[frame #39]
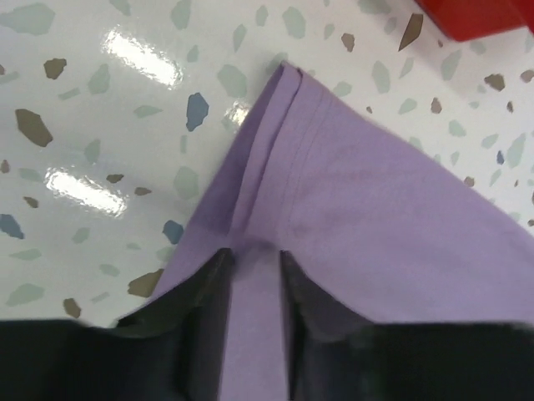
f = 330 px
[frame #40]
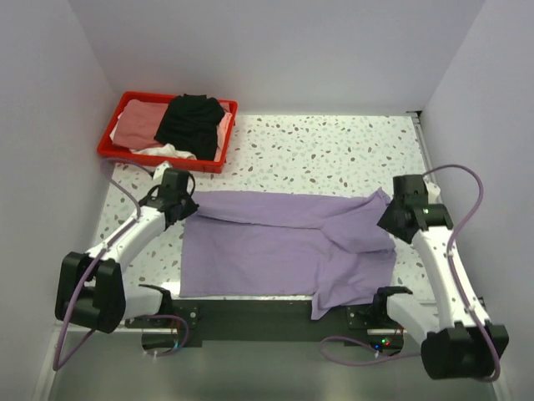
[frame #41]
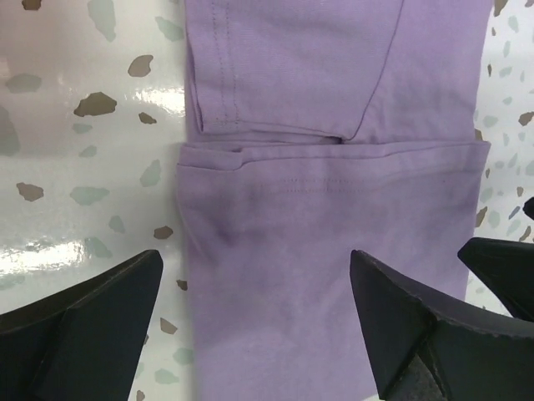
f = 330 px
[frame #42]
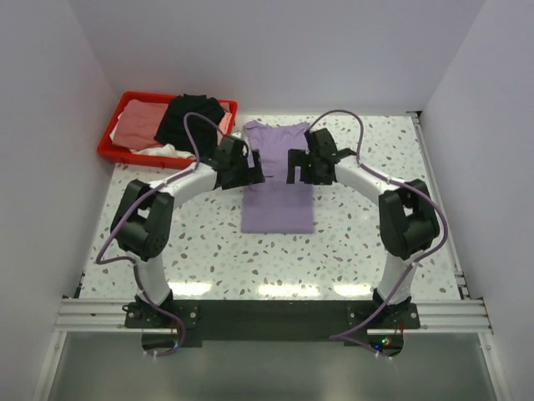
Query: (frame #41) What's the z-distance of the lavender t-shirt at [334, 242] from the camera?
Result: ~22.8 centimeters
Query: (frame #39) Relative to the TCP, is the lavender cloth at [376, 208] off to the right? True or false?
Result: true
